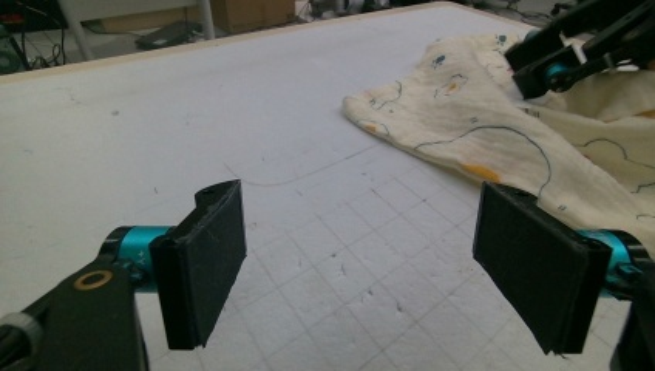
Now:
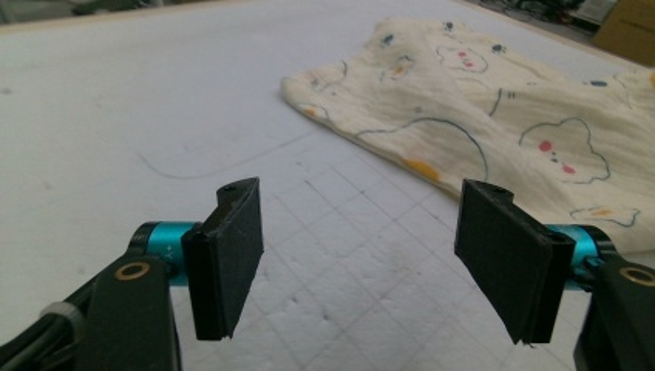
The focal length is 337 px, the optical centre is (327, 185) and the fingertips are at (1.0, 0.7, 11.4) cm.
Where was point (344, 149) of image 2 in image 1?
[404, 161]
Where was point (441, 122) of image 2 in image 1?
[497, 129]
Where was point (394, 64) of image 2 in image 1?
[447, 82]
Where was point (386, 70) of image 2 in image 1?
[440, 88]
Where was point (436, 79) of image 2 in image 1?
[490, 91]
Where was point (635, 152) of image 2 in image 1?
out of view
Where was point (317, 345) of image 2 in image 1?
[394, 332]
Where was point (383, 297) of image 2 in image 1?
[451, 294]
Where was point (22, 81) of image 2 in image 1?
[125, 104]
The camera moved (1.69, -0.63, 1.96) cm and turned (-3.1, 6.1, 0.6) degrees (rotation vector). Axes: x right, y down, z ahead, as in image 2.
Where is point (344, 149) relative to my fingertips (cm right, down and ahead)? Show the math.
Match in image 1: (404, 161)
Lens distortion: small
With the camera's turn undone = (404, 161) rotated by (3.1, -6.1, -0.6) degrees = (367, 143)
Disparity in x = 367 - 344 = 23 px
Pixels from centre = 367 - 327 = 40 px
Depth = (focal length * move right - pixels from centre * move ahead) / disparity = (337 * 1.69 - 40 * 1.96) / 23 = (569.53 - 78.4) / 23 = 491.13 / 23 = 21.4 cm
Right of the camera = (x - centre x) * depth / focal length = (344 - 327) * 21.4 / 337 = 1.1 cm
Down from the camera = (y - centre y) * depth / focal length = (149 - 185) * 21.4 / 337 = -2.3 cm
From the fingertips = (right, down, depth) - fingertips = (1.1, -2.3, 21.4) - (1.0, 0.7, 11.4) = (0.1, -3.0, 10.0) cm
Is that point where the fingertips would close? no
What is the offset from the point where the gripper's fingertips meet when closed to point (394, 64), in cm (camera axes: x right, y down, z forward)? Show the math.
Match in image 1: (447, 82)
Lens distortion: small
With the camera's turn undone = (447, 82) rotated by (3.1, -6.1, -0.6) degrees = (409, 64)
Disparity in x = 409 - 394 = 15 px
Pixels from centre = 409 - 327 = 82 px
Depth = (focal length * move right - pixels from centre * move ahead) / disparity = (337 * 1.69 - 82 * 1.96) / 15 = (569.53 - 160.72) / 15 = 408.81 / 15 = 27.3 cm
Right of the camera = (x - centre x) * depth / focal length = (394 - 327) * 27.3 / 337 = 5.4 cm
Down from the camera = (y - centre y) * depth / focal length = (64 - 185) * 27.3 / 337 = -9.8 cm
From the fingertips = (right, down, depth) - fingertips = (5.4, -9.8, 27.3) - (1.0, 0.7, 11.4) = (4.4, -10.5, 15.9) cm
Is that point where the fingertips would close? no
